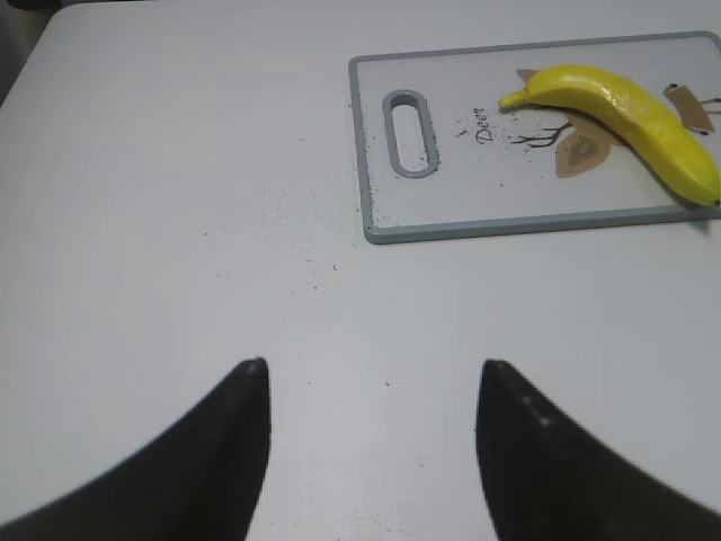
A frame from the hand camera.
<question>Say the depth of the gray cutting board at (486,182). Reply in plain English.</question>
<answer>Close to 44.3 cm.</answer>
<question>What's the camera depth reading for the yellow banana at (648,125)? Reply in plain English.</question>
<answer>Somewhere near 43.4 cm.</answer>
